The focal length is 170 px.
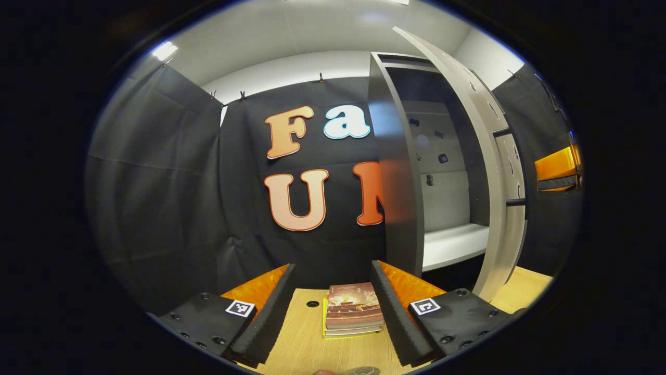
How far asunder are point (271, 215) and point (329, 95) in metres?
0.81

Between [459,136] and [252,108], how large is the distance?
3.748ft

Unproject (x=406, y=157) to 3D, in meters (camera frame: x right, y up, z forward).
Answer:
(0.148, 0.071, 0.307)

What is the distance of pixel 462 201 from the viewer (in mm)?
498

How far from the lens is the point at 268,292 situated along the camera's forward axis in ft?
0.29

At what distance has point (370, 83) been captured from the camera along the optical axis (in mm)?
464

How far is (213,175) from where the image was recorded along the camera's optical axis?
28.03 inches

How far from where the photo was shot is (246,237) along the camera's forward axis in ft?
2.40

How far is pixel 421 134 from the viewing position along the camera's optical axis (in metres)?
0.56

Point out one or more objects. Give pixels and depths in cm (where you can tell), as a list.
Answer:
- grey cabinet [398,172]: 38.0 cm
- table [302,344]

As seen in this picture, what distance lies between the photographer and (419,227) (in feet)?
0.89

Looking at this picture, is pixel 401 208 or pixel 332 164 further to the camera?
pixel 332 164

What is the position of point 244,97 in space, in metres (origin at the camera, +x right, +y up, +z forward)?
(-0.613, 0.718, 0.863)

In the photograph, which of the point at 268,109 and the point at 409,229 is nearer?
the point at 409,229

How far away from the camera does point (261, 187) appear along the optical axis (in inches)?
30.52

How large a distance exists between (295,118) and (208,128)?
0.52 m

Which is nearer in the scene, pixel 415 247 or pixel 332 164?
pixel 415 247

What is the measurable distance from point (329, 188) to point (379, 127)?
0.36 m
